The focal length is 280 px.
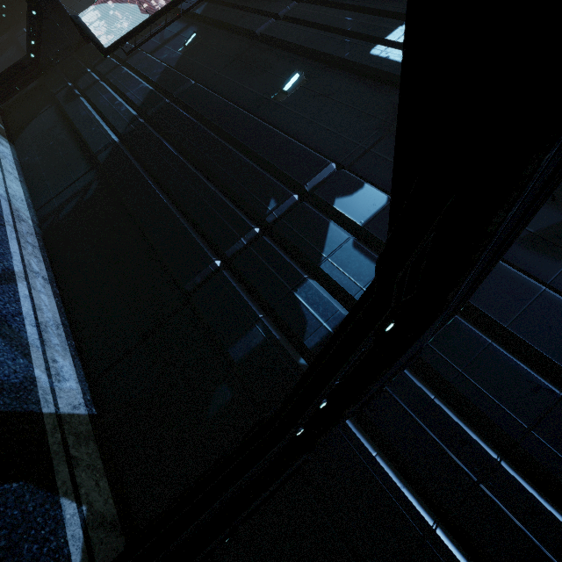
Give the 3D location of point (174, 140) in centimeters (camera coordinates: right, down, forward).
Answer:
(-272, -357, 716)

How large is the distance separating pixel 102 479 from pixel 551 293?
20.3 feet

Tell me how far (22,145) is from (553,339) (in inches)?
602

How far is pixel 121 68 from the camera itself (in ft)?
33.3

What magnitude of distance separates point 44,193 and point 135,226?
4239 mm

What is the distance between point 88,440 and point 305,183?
17.5ft

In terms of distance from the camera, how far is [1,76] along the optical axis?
1180cm

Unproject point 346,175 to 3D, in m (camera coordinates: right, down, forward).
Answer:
(1.16, -1.88, 5.00)

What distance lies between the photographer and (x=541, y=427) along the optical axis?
2.83 metres

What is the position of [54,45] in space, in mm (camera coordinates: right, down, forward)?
(-9669, -10082, 12016)

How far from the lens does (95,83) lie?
10234 mm

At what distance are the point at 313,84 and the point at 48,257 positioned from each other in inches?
302

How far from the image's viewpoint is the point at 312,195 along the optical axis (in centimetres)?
510

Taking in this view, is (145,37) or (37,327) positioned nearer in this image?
(37,327)

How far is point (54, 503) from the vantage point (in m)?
3.14

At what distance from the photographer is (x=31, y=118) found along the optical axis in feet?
36.3

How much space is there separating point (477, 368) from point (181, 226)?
5.30 metres

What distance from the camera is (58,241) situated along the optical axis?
22.7 ft

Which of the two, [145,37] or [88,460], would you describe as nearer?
[88,460]

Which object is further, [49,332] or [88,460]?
[49,332]

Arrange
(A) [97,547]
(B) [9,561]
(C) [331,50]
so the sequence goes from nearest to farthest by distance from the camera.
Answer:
1. (B) [9,561]
2. (A) [97,547]
3. (C) [331,50]

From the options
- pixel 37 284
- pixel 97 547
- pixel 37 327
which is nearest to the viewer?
pixel 97 547

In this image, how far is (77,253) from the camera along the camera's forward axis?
652cm
